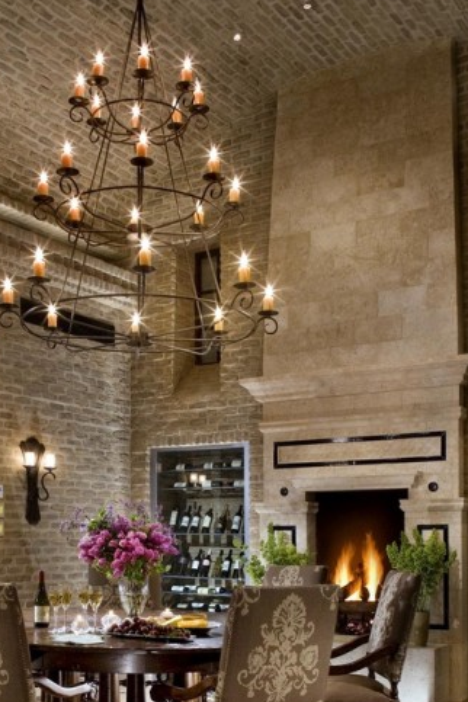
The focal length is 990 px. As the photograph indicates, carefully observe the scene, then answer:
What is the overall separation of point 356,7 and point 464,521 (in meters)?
4.17

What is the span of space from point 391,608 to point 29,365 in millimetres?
5155

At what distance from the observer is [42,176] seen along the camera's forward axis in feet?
16.1

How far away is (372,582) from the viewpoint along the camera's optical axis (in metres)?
8.62

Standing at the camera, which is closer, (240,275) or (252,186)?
(240,275)

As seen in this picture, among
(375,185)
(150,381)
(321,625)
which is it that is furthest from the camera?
(150,381)

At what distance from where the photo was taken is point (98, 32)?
7.75 m

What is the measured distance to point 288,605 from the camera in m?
3.93

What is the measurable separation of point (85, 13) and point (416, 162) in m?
2.99

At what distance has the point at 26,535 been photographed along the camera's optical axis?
351 inches

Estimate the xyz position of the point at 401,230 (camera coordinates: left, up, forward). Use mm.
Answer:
(-1403, 1010, 8455)

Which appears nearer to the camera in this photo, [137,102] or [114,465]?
[137,102]

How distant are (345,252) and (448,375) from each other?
1457 mm

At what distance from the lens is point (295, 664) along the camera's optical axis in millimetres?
3996

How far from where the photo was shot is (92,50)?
7.99 meters

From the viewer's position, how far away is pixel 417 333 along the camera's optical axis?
26.9 feet

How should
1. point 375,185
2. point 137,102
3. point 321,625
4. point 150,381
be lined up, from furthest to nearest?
point 150,381 → point 375,185 → point 137,102 → point 321,625

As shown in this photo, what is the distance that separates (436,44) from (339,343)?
2653 mm

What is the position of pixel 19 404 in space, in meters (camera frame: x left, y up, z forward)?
(1.99, -0.50, 9.12)

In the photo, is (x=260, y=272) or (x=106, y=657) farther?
(x=260, y=272)

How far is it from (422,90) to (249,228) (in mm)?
2075

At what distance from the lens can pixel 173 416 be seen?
10118 mm

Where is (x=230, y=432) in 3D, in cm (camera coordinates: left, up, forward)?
(4, -79, 959)
